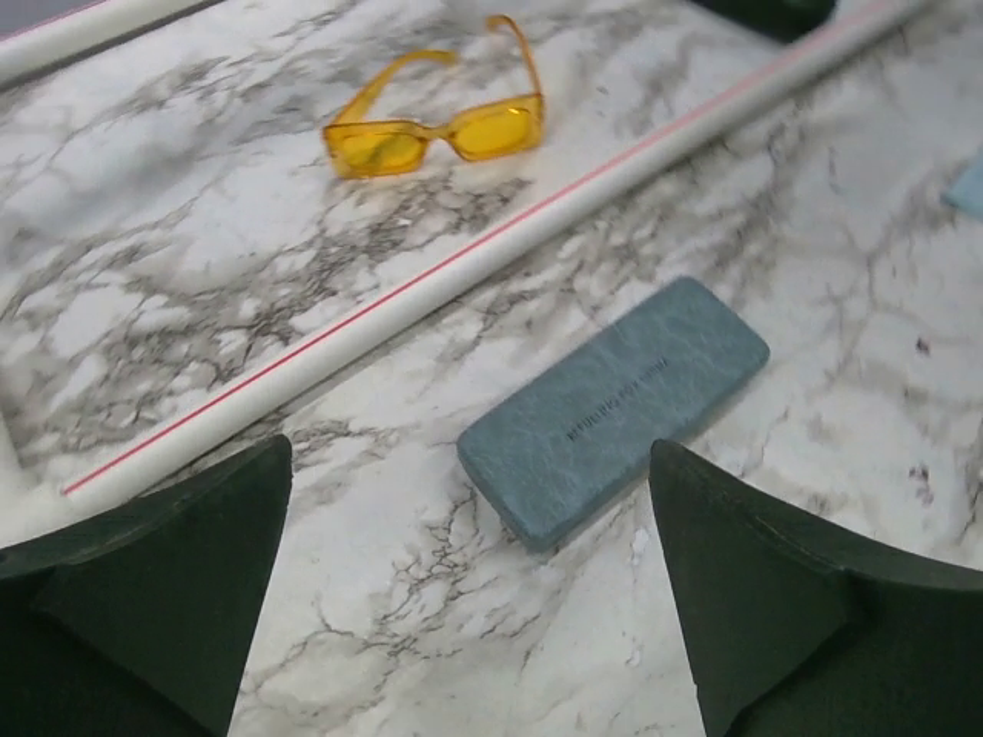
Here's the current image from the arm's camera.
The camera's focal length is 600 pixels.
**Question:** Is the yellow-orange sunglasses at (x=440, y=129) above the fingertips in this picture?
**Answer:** Yes.

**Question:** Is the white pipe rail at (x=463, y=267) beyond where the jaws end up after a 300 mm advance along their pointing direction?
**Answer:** no

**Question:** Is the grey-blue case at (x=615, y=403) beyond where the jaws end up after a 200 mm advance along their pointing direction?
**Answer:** no

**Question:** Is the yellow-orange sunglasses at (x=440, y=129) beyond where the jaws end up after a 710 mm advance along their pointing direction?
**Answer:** no

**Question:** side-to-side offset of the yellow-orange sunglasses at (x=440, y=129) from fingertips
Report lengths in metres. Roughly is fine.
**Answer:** For the yellow-orange sunglasses at (x=440, y=129): 0.03 m left.

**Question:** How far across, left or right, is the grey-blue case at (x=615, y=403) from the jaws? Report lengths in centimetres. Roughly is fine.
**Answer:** 6 cm right to line up with the grey-blue case at (x=615, y=403).

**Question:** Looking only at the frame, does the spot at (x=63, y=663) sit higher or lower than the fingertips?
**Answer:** The spot at (x=63, y=663) is lower in the frame.

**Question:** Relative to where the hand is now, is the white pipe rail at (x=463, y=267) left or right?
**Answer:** I'm going with left.

